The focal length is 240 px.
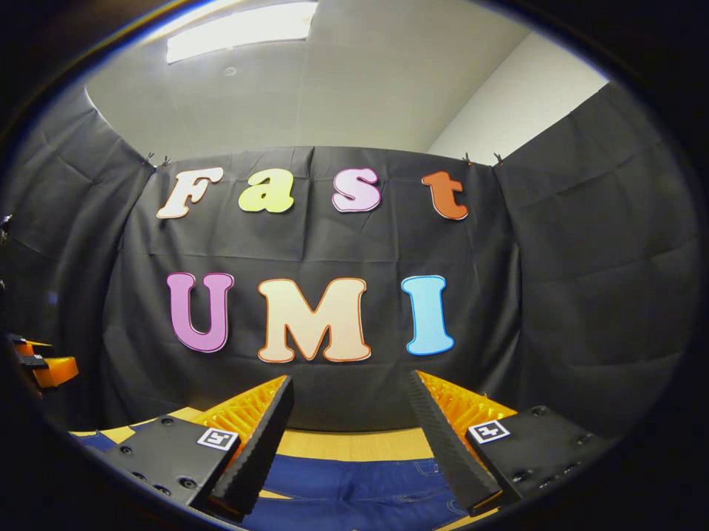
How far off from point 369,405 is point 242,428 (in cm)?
73.4

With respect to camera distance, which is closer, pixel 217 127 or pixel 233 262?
pixel 233 262

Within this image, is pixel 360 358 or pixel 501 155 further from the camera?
pixel 501 155

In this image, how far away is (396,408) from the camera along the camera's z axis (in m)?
0.65

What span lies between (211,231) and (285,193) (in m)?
0.35

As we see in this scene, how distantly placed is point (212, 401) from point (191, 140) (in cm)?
305.6

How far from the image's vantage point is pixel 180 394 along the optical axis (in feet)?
1.94

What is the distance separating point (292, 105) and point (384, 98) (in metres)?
0.93

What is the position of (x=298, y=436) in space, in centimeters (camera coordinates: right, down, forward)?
(-19.6, 69.2, 59.9)

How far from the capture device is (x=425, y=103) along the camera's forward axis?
1761mm

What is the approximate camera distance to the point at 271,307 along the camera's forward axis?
72.4cm

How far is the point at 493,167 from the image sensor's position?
1092 mm

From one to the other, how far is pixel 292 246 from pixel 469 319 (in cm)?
70.5

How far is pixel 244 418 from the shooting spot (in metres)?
0.08

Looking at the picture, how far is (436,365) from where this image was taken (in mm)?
699

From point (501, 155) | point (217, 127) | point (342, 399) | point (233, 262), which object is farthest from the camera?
point (217, 127)

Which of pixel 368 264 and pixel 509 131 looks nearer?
pixel 368 264

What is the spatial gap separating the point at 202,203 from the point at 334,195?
0.58 meters

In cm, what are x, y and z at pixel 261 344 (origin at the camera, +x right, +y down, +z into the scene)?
(-30.4, 29.2, 68.0)

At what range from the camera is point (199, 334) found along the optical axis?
2.135 feet

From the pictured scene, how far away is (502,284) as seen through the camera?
832mm

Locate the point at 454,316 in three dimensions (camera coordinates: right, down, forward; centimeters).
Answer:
(35.7, 20.2, 76.3)

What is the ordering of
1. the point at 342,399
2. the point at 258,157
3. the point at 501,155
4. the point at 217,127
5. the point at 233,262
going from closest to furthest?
1. the point at 342,399
2. the point at 233,262
3. the point at 258,157
4. the point at 501,155
5. the point at 217,127
